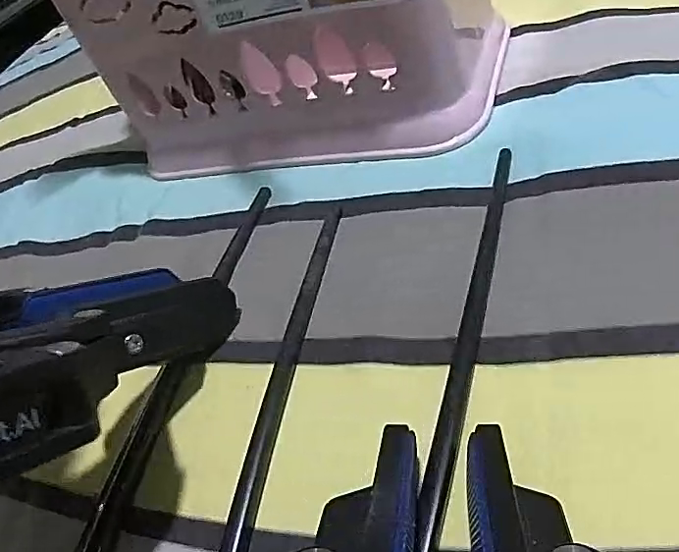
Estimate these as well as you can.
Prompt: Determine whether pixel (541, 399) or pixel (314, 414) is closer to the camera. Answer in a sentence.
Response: Looking at pixel (541, 399) and pixel (314, 414), what sits nearer the lens is pixel (541, 399).

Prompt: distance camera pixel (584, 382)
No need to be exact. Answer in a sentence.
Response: Looking through the camera, pixel (584, 382) is about 5 inches away.

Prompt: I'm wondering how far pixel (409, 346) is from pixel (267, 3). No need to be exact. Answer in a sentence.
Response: The segment joining pixel (267, 3) and pixel (409, 346) has a length of 4 inches.

